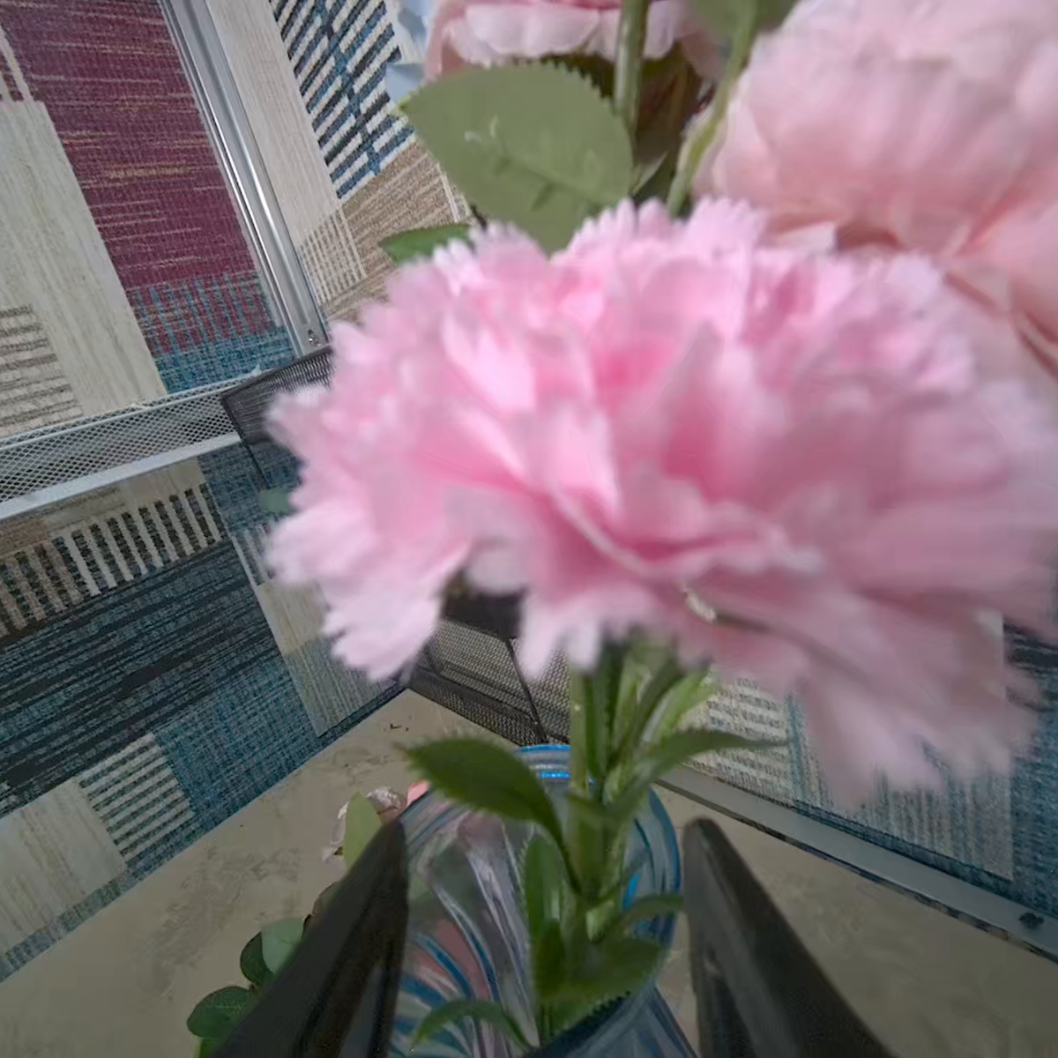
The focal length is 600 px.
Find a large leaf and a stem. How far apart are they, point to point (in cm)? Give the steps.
Large leaf: at (524, 134), depth ≈ 10.6 cm
Stem: at (629, 75), depth ≈ 10.5 cm
Difference in the image plane ≈ 2.1 cm
Depth difference = 10.6 - 10.5 = 0.1 cm
Straight-line distance = sqrt(difference in the image plane^2 + depth difference^2) = sqrt(2.1^2 + 0.1^2) = 2.1 cm
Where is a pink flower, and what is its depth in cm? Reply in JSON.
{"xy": [1024, 137], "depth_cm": 6.4}
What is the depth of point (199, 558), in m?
0.646
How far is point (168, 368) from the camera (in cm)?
62.1
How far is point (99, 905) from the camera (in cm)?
60.2
